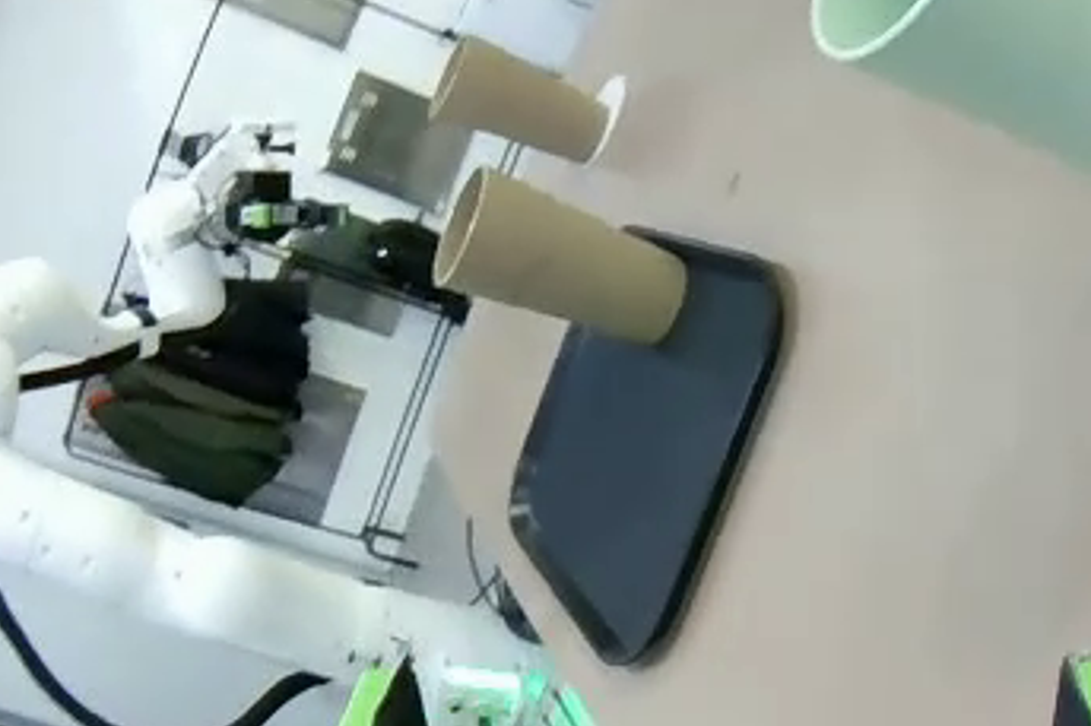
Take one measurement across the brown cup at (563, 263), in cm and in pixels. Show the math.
Real size ≈ 6.9 cm
Opposite edges: (550, 311), (578, 210)
Size in the image = sqrt((578 - 550)^2 + (311 - 210)^2) = 105 px
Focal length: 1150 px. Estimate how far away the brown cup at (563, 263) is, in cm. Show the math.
Distance from the camera = focal length * real size / size in the image = 1150 * 6.9 / 105 = 75.6 cm
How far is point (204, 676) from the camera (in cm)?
428.0
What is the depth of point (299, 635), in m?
1.07
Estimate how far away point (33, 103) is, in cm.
387.0
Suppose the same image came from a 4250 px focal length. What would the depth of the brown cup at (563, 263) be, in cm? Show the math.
Distance from the camera = focal length * real size / size in the image = 4250 * 6.9 / 105 = 279.3 cm
